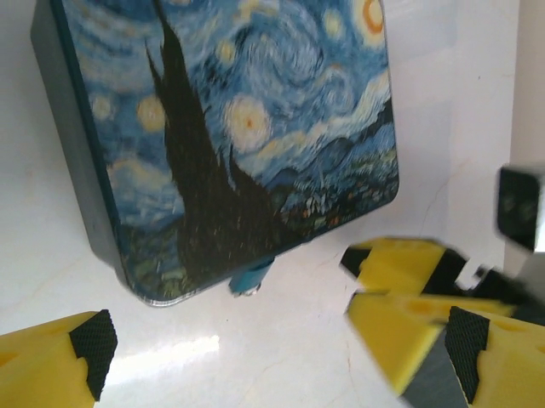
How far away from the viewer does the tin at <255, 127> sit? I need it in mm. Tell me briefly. Roughly 142 millimetres.
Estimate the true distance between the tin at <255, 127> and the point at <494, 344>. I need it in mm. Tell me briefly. approx 109 millimetres
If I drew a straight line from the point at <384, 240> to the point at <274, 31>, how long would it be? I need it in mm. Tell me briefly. It comes to 151 millimetres.
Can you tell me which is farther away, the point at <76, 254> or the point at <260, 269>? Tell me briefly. The point at <260, 269> is farther.
